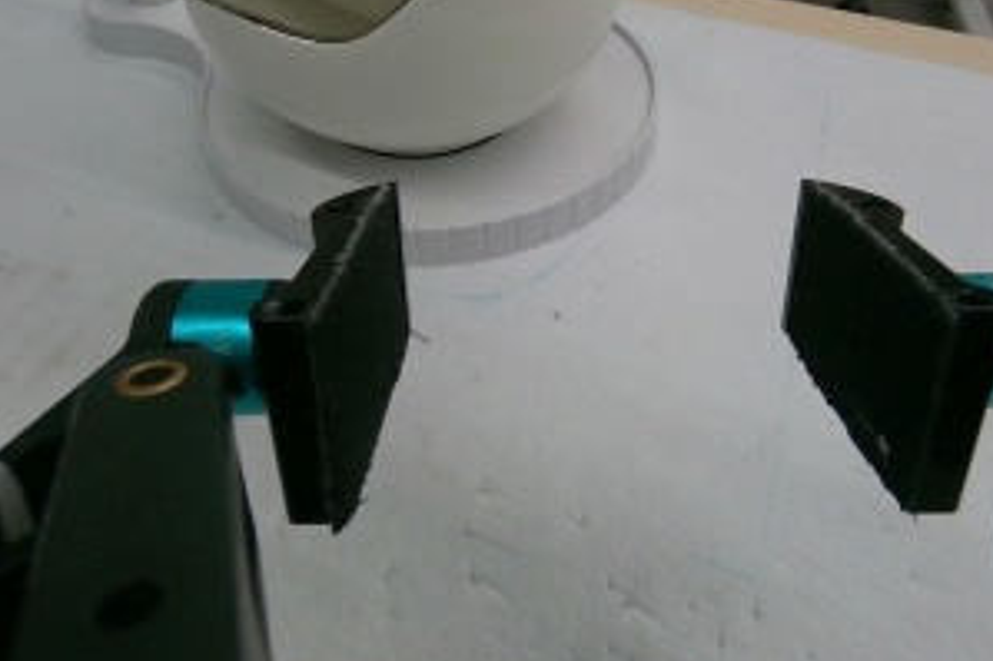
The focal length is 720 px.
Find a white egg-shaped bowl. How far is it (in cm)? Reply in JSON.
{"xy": [406, 44], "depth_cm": 18.0}
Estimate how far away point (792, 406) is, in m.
0.191
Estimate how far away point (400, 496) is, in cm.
17.1
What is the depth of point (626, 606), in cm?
15.5
